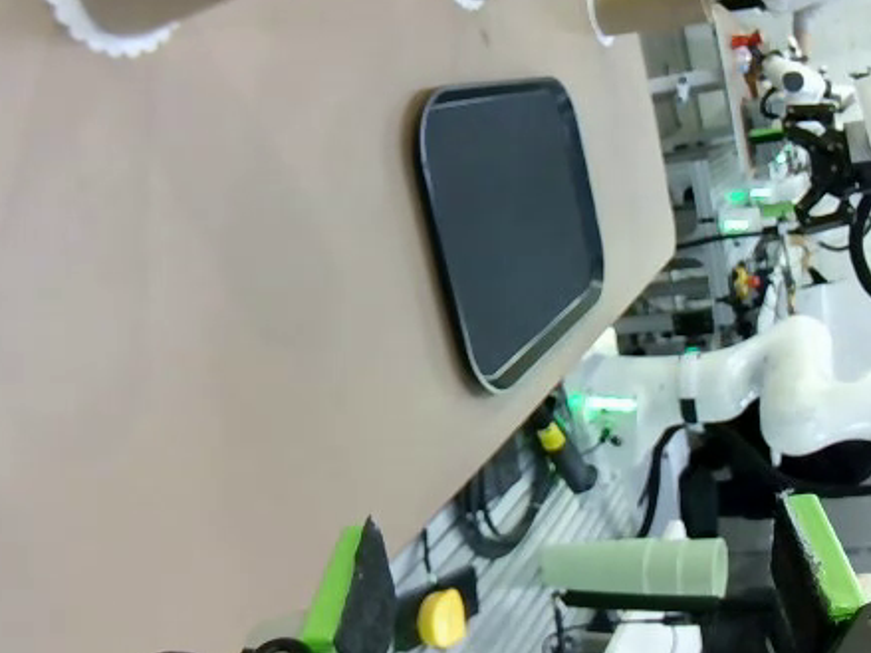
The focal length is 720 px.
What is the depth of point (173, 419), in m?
0.325
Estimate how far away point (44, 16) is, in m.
0.266
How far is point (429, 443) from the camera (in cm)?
52.3
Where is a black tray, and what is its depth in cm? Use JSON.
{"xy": [504, 177], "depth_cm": 67.6}
